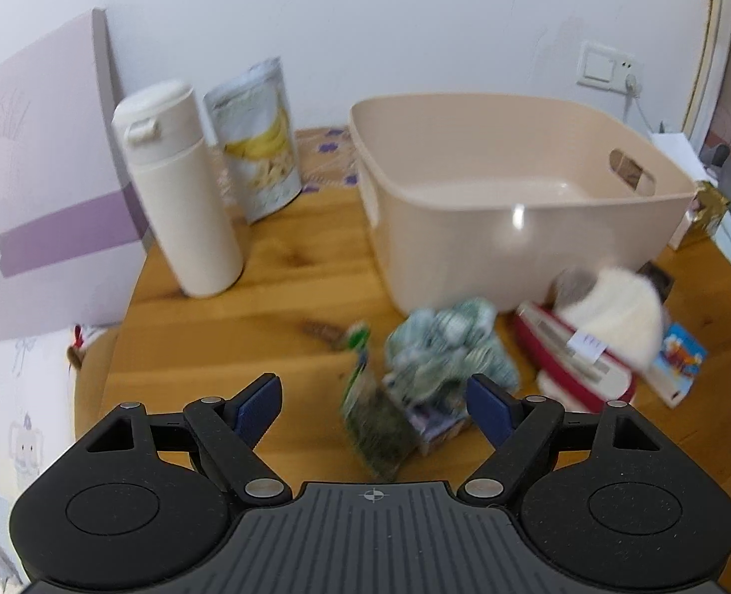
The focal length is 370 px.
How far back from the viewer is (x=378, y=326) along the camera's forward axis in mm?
288

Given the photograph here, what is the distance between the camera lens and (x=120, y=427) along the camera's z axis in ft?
0.263

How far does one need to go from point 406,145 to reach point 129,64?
0.458 metres

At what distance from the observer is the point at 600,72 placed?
20.00 inches

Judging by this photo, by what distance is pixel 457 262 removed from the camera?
22.1cm

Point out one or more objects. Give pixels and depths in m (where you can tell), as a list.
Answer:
- banana chips pouch [261,139]: 0.347 m
- dark green packet [376,428]: 0.194 m
- white fluffy toy [615,313]: 0.235 m
- beige plastic bin [516,199]
- colourful card [680,358]: 0.220 m
- grey-green scrunchie [446,343]: 0.224 m

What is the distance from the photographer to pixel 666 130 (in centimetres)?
58.8

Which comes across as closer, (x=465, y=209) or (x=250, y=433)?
(x=250, y=433)

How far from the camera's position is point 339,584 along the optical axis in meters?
0.040

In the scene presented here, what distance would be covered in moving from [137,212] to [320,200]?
325 mm

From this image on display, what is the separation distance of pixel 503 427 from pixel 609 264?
0.219 m

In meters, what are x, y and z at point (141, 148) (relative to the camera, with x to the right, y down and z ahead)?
(-0.150, -0.098, 0.201)

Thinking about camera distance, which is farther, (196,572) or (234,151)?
(234,151)

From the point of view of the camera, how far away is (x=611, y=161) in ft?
1.098

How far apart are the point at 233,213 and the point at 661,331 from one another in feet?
1.450

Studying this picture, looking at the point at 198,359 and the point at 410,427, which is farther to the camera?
the point at 198,359

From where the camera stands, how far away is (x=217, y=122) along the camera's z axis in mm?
298

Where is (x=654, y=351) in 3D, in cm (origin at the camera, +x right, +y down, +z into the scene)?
(22.3, 4.4, 22.1)
